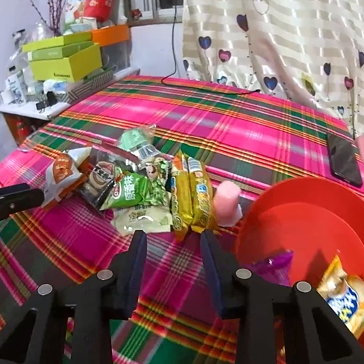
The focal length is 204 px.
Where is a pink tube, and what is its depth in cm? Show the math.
Position in the image: (227, 198)
Edges: (213, 204), (239, 203)
Span in the image = √((239 - 213)² + (204 - 203)²) = 26 px
Real span ≈ 3.0 cm
Distance = focal length × real span / span in the image = 204 × 3.0 / 26 = 23.5 cm
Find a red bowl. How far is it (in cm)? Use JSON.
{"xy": [305, 222], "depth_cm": 21.7}
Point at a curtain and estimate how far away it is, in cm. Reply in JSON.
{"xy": [305, 40], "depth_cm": 39.9}
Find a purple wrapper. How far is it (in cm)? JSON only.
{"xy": [275, 263], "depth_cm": 16.0}
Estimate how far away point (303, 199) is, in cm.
22.8
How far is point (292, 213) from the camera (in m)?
0.227
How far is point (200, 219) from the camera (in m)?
0.214
